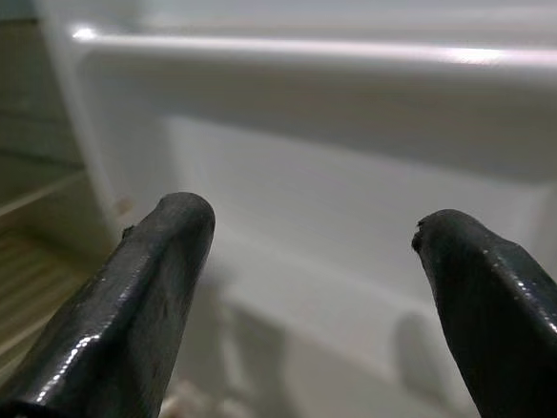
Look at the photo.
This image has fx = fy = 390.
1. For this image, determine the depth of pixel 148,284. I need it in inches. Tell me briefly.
Depth: 2.6 inches.
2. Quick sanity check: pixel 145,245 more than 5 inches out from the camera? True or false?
False
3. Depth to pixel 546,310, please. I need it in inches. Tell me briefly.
It's about 2.4 inches away.
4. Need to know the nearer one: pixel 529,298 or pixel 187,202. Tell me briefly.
Pixel 529,298.
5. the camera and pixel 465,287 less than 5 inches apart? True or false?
True
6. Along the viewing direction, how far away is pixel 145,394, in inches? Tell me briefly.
2.6 inches.
